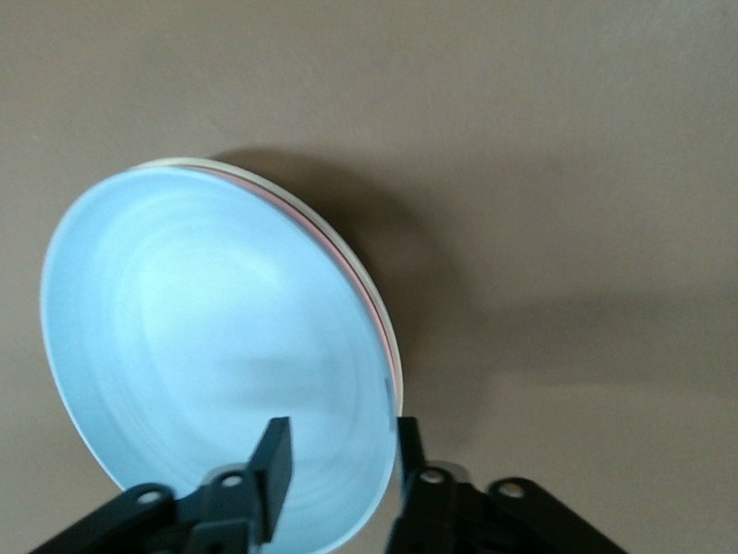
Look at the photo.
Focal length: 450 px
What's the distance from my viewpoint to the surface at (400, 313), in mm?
198 millimetres.
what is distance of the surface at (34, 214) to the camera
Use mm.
251 millimetres.
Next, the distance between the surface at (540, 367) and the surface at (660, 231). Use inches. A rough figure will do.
3 inches.
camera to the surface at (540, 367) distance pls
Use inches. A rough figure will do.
7 inches.
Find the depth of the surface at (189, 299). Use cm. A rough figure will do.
21 centimetres.
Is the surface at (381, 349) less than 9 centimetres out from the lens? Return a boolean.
False
